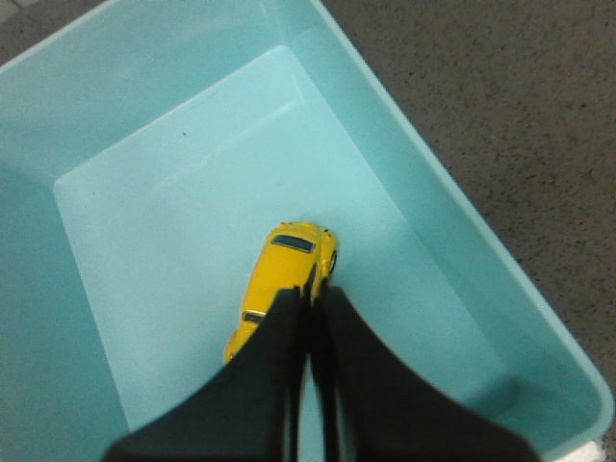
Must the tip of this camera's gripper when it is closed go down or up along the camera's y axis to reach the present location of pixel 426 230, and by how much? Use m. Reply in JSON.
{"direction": "up", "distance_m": 0.022}

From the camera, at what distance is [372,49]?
37.1cm

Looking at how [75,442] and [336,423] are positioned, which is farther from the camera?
[75,442]

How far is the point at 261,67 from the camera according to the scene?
0.361 m

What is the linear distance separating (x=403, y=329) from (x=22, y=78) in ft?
0.895

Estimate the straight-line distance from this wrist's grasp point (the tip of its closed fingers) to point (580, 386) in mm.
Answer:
122

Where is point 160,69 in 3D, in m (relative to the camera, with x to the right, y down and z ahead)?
(-0.102, -0.097, 0.327)

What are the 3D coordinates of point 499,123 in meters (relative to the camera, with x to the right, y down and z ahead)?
(0.131, -0.060, 0.327)

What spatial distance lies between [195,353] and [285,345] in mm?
240

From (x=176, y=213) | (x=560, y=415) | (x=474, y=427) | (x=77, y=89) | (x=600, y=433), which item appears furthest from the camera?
(x=176, y=213)

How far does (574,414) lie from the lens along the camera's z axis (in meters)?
0.185

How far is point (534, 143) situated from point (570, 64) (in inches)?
2.57

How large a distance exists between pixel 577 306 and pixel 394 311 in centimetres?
10.4

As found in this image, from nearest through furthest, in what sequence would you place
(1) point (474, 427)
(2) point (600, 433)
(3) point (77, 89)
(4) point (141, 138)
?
(1) point (474, 427), (2) point (600, 433), (3) point (77, 89), (4) point (141, 138)

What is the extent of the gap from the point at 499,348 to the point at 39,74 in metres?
0.310

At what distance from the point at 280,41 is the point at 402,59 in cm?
9.3

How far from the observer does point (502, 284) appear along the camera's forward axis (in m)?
0.202

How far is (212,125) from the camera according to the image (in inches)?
14.07

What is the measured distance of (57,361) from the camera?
274 mm

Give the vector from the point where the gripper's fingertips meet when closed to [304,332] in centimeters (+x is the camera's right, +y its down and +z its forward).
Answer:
(-0.1, -0.3, 0.4)

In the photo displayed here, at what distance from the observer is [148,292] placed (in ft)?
1.066

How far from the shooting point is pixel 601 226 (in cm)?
28.8

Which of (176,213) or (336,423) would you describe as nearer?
(336,423)

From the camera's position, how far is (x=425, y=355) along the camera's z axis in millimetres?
277

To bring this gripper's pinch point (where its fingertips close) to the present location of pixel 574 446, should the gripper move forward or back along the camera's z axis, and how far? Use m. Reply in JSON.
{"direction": "forward", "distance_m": 0.051}

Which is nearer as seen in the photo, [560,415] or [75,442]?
[560,415]

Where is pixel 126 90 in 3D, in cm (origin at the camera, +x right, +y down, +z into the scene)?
(-12.5, -8.3, 32.9)
